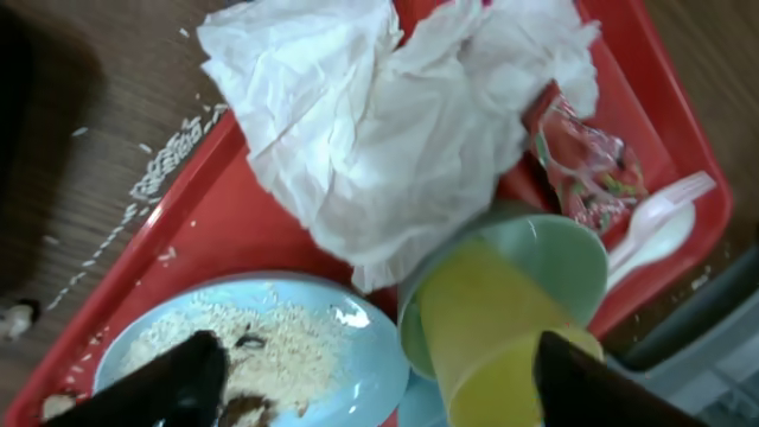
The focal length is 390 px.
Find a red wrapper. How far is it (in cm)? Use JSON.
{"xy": [588, 166], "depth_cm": 20.8}
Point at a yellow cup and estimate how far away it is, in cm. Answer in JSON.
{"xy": [498, 326], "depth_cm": 15.8}
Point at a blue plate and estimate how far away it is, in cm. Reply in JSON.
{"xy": [382, 363], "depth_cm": 26.2}
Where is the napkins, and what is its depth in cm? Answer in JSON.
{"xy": [380, 119], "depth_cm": 15.4}
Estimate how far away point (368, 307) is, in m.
0.225
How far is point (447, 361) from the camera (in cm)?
16.5
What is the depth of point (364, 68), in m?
0.154
